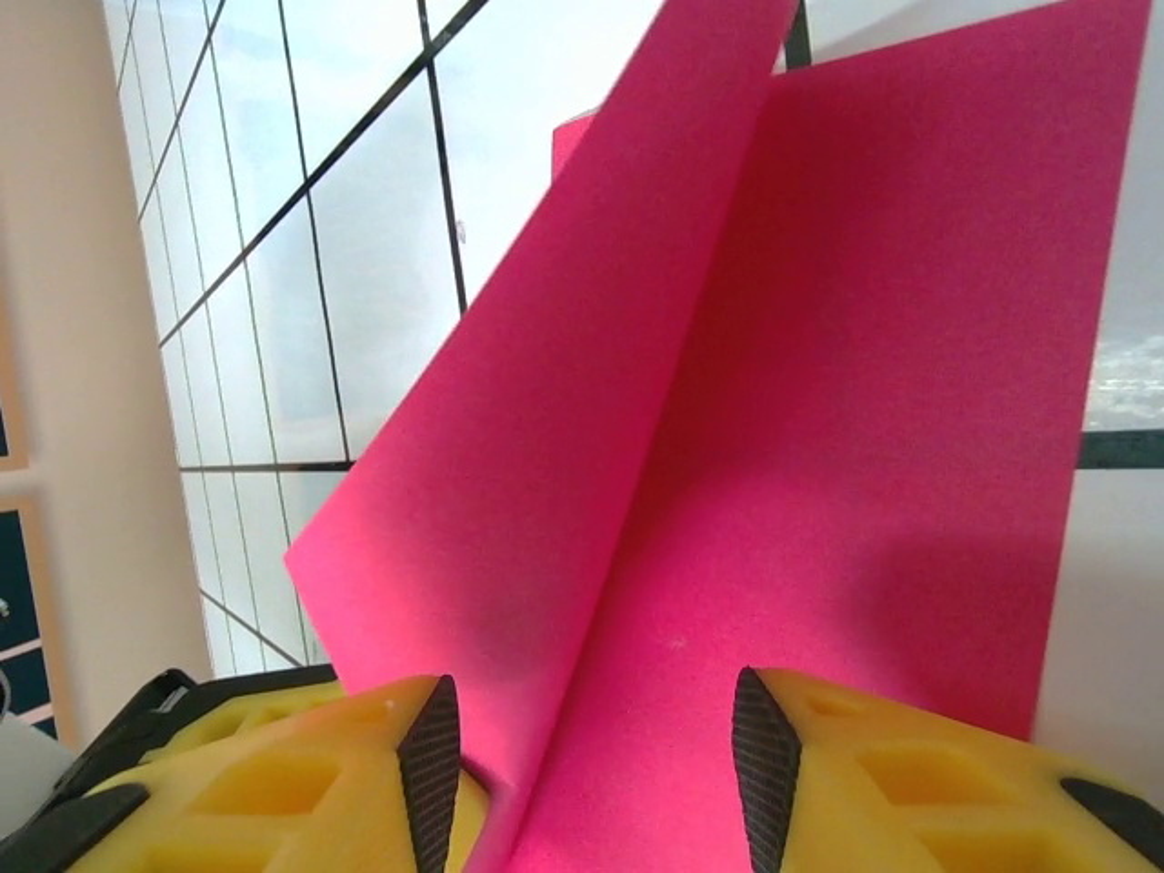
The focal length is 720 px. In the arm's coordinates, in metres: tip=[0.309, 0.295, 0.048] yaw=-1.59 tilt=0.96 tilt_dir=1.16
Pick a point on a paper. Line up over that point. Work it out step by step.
Paper: pixel (830, 499)
Going straight down, the gripper lands at: (767, 641)
Offset right in the image ≈ 0.011 m
Offset up in the image ≈ 0.024 m
Image right, in the arm's axes = (cos(yaw), sin(yaw)) = (cos(-1.59), sin(-1.59)) = (-0.019, -1.000)
Image up, in the arm's axes = (-sin(yaw), cos(yaw)) = (1.000, -0.019)
Move = offset right × image right + offset up × image up = 0.011 × (-0.019, -1.000) + 0.024 × (1.000, -0.019) = (0.024, -0.011) m
Target = tip + move = (0.309, 0.295) + (0.024, -0.011) = (0.333, 0.284) m
Distance to move = √(0.024² + (-0.011)²) = 0.026 m
Lined up before the move (within 0.02 m)? 0.026 ≥ 0.02, so no
